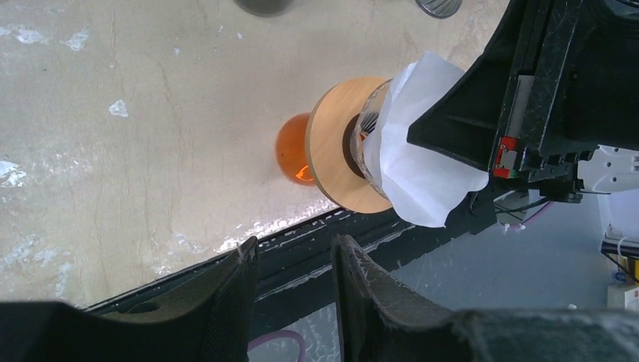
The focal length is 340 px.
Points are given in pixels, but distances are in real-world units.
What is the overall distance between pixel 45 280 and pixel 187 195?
14.9 centimetres

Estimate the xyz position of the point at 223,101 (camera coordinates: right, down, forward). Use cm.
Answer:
(-10.8, -8.9, 37.8)

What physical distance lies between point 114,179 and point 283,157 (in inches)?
7.11

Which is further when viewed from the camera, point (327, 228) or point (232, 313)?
point (327, 228)

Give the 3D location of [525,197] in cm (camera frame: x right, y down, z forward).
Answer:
(35.6, 2.8, 57.7)

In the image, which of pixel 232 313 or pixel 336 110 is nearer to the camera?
pixel 232 313

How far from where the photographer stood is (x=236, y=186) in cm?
38.8

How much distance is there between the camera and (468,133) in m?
0.201

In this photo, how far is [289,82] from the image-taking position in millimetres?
410

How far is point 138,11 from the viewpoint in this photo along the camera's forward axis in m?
0.339

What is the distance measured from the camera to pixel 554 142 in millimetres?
154

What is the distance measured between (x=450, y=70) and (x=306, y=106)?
0.711ft

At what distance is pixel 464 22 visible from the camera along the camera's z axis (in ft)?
1.736

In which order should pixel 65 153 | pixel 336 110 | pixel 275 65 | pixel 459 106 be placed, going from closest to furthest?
pixel 459 106 → pixel 336 110 → pixel 65 153 → pixel 275 65

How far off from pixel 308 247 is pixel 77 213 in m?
0.250

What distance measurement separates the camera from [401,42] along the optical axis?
18.84 inches

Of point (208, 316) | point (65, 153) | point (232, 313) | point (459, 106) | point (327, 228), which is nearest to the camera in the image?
point (208, 316)

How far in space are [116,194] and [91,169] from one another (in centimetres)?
3.3

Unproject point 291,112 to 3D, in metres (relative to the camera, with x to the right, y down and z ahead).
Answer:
(-0.034, -0.084, 0.413)

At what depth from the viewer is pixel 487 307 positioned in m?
0.564

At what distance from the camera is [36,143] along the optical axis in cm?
30.8

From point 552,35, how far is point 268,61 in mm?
312

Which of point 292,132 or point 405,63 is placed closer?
point 292,132
